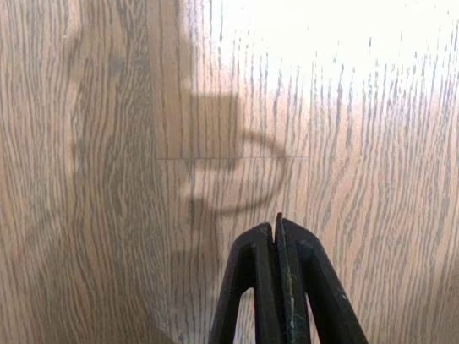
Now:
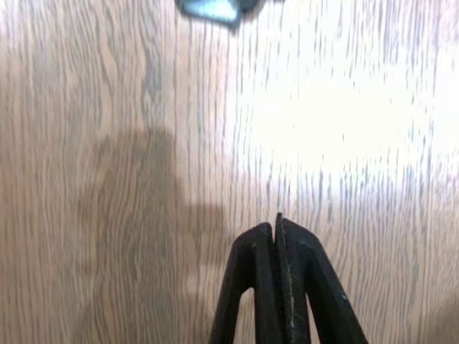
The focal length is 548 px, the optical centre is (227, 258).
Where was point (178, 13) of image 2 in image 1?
out of view
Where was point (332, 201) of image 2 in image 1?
[352, 123]
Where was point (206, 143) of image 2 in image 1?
[199, 50]
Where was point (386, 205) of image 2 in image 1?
[417, 128]
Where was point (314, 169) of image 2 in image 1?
[331, 82]
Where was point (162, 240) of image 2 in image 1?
[150, 169]
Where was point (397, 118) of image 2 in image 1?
[439, 17]
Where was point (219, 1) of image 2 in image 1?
out of view
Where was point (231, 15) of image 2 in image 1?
out of view
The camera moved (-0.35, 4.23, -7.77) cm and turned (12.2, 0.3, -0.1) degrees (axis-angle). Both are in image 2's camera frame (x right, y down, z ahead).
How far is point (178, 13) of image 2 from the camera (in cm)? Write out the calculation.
Same point in image 1: out of view, so can't triangulate
Depth by eye ≈ 50.5 cm
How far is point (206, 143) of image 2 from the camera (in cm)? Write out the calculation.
Same point in image 1: (199, 50)
Lens distortion: small
Corrected for the turn = (199, 50) rotated by (-12.2, -0.3, 0.1) degrees = (198, 175)
Disparity in y = 175 - 143 = 32 px
Pixels from centre = 175 - 258 = -83 px
Depth = (focal length * move down - pixels from centre * move ahead) / disparity = (548 * 4.23 - (-83) * (-7.77)) / 32 = (2318.04 - 644.91) / 32 = 1673.13 / 32 = 52.3 cm
